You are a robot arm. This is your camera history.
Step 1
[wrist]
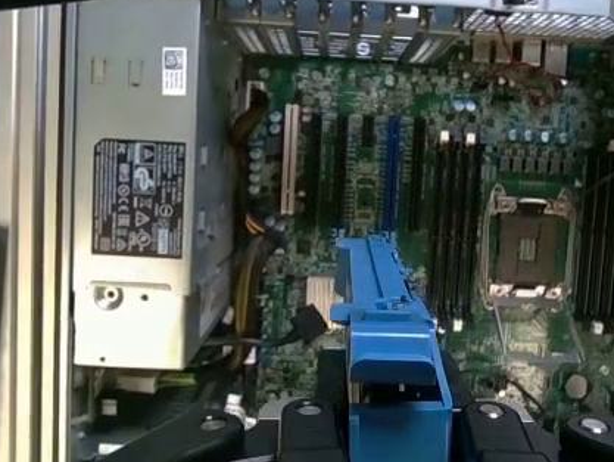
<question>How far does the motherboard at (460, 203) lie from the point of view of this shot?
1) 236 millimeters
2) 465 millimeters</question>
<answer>2</answer>
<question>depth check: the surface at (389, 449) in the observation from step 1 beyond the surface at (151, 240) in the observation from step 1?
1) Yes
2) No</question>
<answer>2</answer>
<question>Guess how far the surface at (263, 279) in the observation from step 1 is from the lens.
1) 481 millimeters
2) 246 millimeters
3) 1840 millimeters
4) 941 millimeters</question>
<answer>1</answer>
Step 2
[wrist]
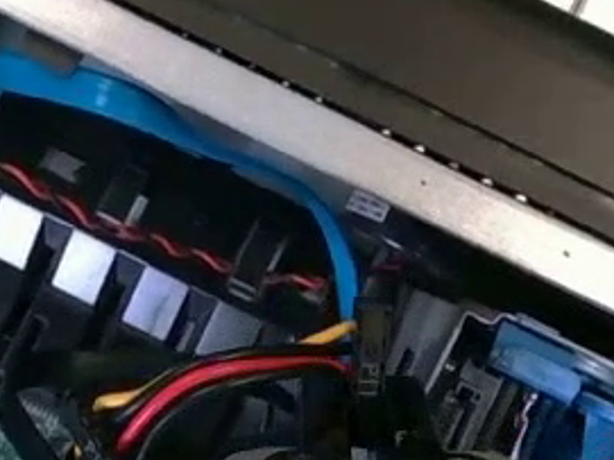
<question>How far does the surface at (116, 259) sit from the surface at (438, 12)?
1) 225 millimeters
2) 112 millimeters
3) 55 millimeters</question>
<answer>2</answer>
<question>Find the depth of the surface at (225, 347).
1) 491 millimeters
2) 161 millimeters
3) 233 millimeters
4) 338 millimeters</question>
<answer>3</answer>
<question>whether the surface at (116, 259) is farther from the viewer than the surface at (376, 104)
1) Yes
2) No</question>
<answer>1</answer>
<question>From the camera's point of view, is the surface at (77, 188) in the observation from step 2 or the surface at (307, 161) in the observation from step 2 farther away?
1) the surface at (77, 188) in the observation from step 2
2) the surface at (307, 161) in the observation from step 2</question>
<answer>1</answer>
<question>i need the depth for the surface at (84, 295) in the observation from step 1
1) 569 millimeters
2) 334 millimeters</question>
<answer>2</answer>
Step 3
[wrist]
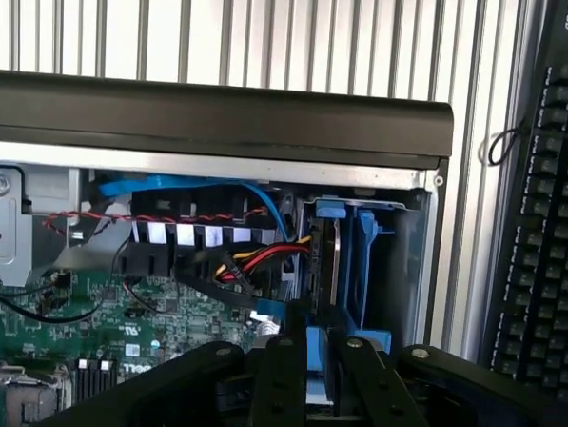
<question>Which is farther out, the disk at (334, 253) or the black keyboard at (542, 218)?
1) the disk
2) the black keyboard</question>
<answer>2</answer>
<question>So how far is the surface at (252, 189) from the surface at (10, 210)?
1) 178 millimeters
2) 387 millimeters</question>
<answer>1</answer>
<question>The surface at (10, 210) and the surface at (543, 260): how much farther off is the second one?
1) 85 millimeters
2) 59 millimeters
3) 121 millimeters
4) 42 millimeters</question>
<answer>1</answer>
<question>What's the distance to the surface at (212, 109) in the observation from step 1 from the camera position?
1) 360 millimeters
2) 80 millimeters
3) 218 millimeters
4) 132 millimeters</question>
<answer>1</answer>
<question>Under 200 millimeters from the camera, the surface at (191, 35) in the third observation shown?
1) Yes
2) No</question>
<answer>2</answer>
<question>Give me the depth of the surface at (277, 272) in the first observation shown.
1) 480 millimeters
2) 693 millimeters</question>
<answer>1</answer>
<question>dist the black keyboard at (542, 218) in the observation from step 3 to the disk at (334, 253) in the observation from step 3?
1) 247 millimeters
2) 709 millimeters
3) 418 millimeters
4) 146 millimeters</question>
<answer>1</answer>
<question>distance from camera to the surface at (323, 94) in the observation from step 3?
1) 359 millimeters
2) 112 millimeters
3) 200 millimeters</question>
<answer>3</answer>
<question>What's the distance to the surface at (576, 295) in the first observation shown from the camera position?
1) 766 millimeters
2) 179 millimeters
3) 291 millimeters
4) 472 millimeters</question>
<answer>4</answer>
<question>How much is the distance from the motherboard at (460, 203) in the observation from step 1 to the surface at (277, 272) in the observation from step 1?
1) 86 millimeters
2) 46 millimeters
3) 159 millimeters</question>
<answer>3</answer>
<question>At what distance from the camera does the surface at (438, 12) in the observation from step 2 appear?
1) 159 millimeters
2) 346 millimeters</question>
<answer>1</answer>
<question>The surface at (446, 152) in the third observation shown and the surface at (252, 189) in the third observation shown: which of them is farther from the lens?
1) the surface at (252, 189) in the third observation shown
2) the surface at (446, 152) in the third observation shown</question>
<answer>1</answer>
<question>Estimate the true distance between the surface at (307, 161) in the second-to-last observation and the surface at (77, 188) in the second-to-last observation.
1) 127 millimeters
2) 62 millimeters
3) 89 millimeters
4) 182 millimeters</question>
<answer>3</answer>
